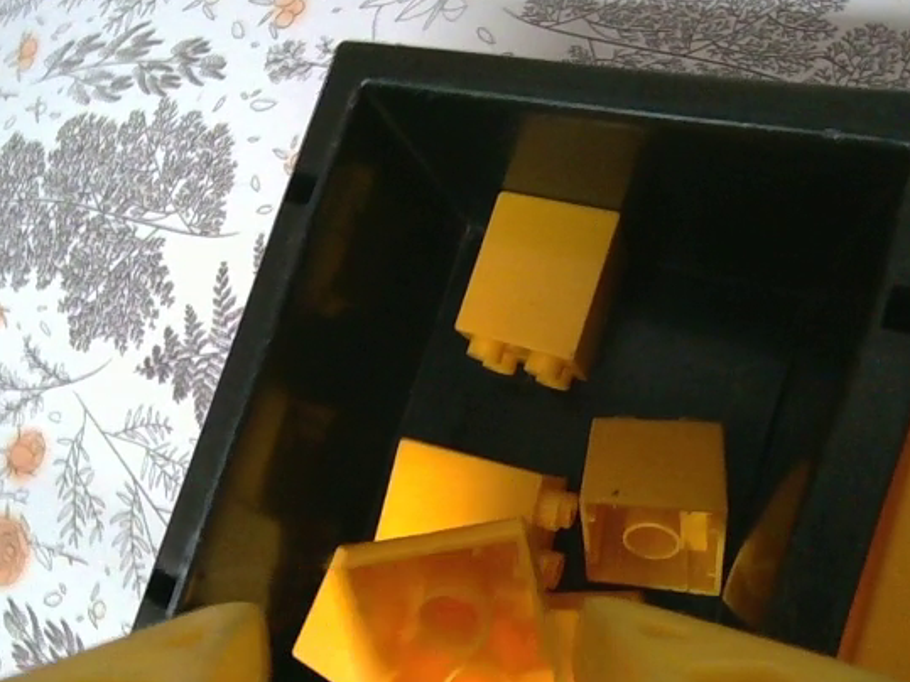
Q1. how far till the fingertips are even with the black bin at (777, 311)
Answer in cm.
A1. 9.3 centimeters

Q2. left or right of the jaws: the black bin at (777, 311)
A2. right

